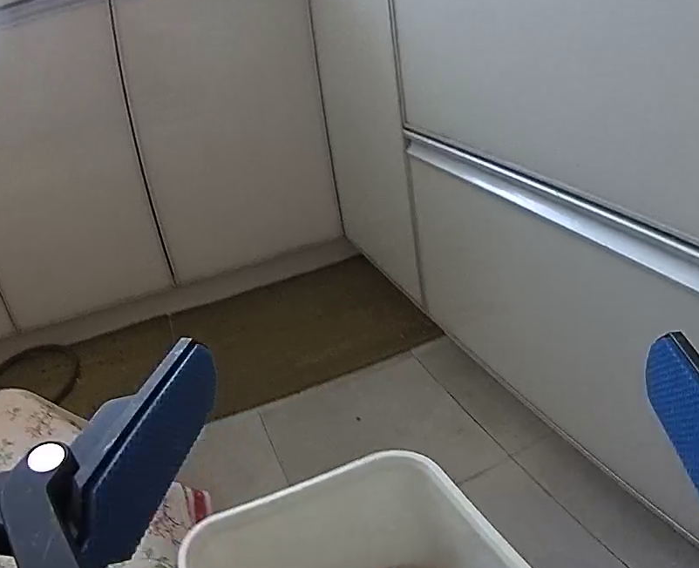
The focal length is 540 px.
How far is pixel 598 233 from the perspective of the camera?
0.457 metres

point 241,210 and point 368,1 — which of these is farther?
point 241,210

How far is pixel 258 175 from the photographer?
112.1cm

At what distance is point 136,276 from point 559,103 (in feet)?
3.137

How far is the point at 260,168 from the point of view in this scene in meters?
1.115

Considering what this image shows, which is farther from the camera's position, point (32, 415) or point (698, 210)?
point (32, 415)

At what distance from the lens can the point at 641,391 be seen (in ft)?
1.533

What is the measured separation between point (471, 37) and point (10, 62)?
34.21 inches

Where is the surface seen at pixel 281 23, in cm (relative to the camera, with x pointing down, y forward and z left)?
(-51.9, 99.3, 15.3)

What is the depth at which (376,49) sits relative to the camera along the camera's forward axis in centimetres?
77.0

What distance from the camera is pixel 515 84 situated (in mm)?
496

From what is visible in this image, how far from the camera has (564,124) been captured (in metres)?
0.450

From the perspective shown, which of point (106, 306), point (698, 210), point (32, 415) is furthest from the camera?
point (106, 306)

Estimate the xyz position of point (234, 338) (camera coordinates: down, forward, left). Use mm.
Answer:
(117, 1102, 239)

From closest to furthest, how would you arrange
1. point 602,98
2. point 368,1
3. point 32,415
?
point 602,98
point 32,415
point 368,1

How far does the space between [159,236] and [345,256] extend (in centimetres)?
45.1

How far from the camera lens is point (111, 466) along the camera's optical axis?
0.255 ft

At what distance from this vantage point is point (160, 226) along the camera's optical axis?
1092mm

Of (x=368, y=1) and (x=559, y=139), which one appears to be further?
(x=368, y=1)

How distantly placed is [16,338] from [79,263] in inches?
10.53

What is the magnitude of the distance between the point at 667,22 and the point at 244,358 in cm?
91.7

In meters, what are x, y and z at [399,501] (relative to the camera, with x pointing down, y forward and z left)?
(0.193, 0.447, -0.038)

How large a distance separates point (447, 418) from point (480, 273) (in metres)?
0.262
